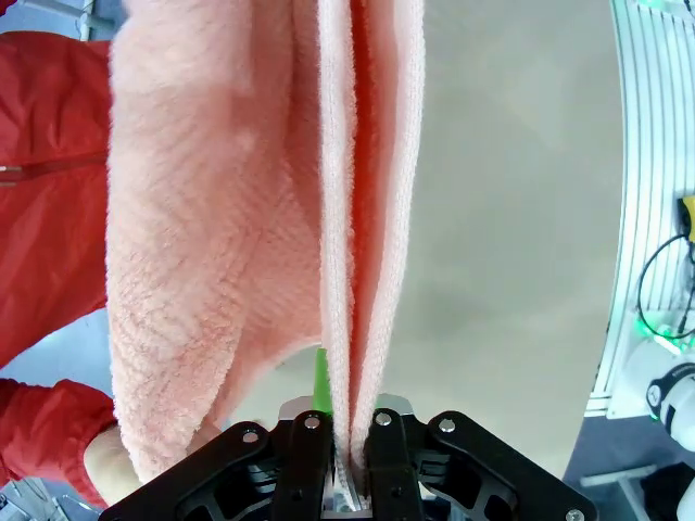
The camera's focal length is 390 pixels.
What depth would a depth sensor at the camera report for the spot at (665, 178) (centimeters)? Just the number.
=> 54.5
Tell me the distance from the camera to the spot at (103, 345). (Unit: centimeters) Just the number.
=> 175.3
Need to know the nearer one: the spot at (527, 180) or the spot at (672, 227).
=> spot at (527, 180)
